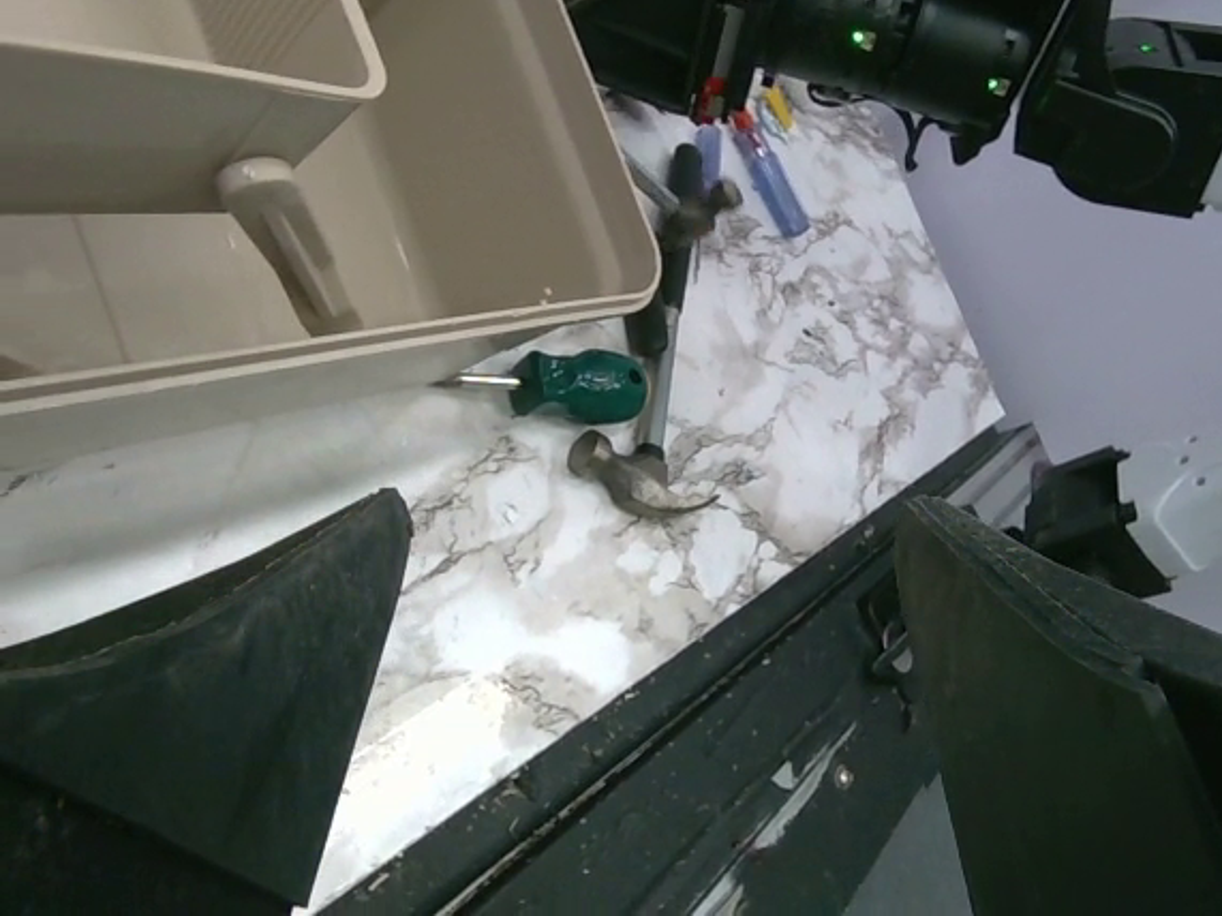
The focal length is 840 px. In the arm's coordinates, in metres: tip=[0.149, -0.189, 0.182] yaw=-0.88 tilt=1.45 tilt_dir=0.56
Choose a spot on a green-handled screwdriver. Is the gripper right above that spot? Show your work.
Green-handled screwdriver: pixel (596, 386)
Going straight down, the gripper lands at: (262, 669)
Error right in the image ~ 0.098 m
Error up in the image ~ 0.131 m
Image right, in the arm's axes = (cos(yaw), sin(yaw)) = (cos(-0.88), sin(-0.88)) = (0.637, -0.771)
Image up, in the arm's axes = (-sin(yaw), cos(yaw)) = (0.771, 0.637)
Move = error right * image right + error up * image up = 0.098 * (0.637, -0.771) + 0.131 * (0.771, 0.637) = (0.163, 0.008) m
Goal = tip + move = (0.149, -0.189) + (0.163, 0.008) = (0.312, -0.181) m
Length of the move = sqrt(0.163**2 + 0.008**2) = 0.163 m
Lined up (within 0.02 m)? 0.163 >= 0.02, so no
